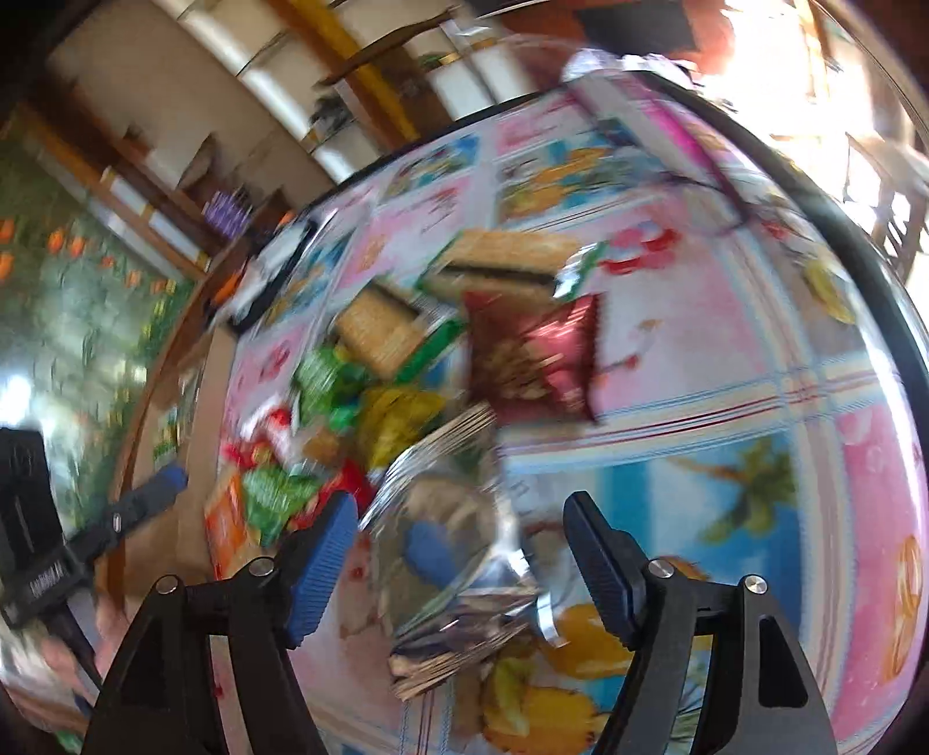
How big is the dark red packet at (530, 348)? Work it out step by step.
Real size: about 5.0 cm
Edges: (529, 420), (532, 302)
Size in the image = sqrt((532 - 529)^2 + (420 - 302)^2) = 118 px
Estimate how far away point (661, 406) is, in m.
0.121
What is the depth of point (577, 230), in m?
0.188
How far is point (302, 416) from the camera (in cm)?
19.2
